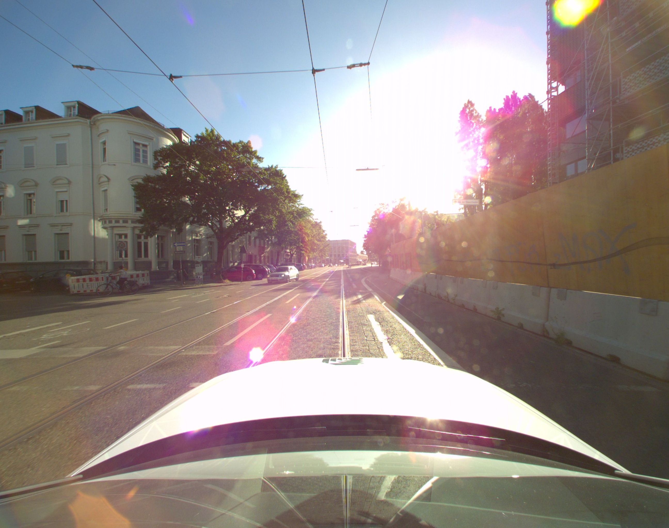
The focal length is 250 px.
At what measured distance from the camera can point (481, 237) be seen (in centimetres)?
748

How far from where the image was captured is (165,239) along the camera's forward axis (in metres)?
21.9

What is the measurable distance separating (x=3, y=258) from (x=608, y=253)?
119ft

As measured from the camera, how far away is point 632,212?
360cm

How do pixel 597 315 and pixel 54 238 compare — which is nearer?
pixel 597 315

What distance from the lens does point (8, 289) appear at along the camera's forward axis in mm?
16273

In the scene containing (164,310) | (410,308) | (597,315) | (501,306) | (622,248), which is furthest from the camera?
(164,310)

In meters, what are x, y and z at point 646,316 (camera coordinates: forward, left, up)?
(3.47, -4.26, -0.73)

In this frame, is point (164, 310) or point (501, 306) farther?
point (164, 310)

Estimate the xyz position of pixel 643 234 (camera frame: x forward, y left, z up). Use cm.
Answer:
(351, -426, 38)

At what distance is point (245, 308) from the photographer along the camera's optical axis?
8.63 m

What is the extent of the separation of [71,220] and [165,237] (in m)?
6.36

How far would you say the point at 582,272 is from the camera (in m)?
4.46

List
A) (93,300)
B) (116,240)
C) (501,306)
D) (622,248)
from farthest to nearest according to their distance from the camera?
(116,240)
(93,300)
(501,306)
(622,248)

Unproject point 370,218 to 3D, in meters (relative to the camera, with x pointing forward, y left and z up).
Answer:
(45.43, -5.62, 7.87)

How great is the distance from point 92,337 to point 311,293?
8135mm

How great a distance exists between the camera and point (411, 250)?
15564 millimetres

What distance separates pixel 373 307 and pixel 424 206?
93.0 feet

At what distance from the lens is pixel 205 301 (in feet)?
33.9

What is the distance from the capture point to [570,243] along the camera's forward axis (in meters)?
4.66

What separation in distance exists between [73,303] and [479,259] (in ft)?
54.3

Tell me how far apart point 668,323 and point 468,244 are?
5.21 metres

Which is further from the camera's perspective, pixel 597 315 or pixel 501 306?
pixel 501 306
